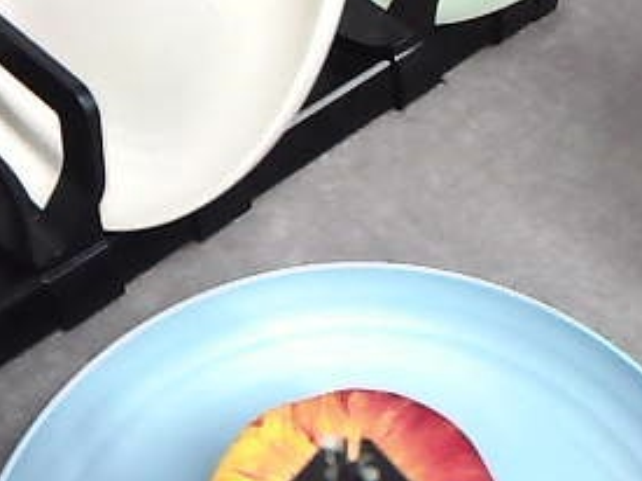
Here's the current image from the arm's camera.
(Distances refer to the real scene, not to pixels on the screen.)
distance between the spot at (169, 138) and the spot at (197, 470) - 98 mm
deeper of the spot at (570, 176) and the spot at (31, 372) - the spot at (570, 176)
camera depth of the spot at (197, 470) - 297 mm
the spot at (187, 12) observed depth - 312 mm
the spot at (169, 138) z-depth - 319 mm
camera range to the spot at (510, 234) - 367 mm
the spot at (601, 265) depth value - 360 mm
